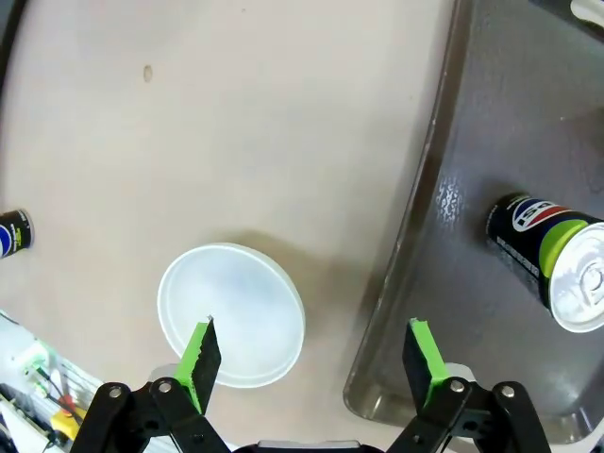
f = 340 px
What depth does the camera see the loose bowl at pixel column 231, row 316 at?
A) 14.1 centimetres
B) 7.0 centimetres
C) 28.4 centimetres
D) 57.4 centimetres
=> C
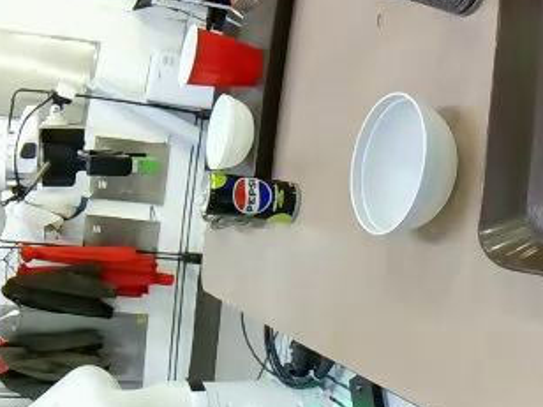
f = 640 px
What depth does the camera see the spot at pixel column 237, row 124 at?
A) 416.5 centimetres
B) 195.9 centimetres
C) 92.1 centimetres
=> C
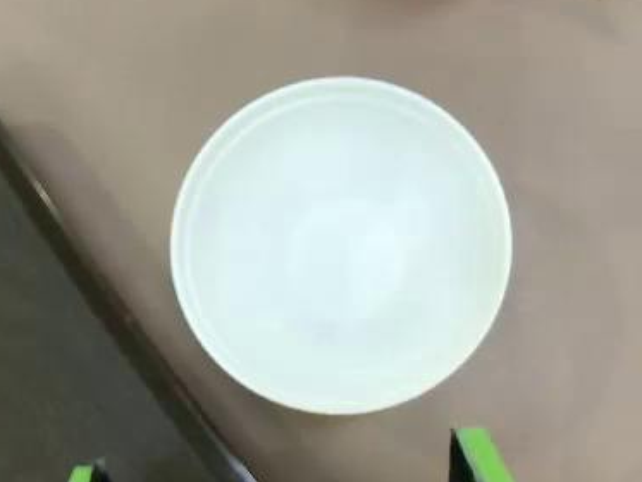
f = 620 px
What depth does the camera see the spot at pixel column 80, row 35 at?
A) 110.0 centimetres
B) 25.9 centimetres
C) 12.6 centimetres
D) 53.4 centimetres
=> B
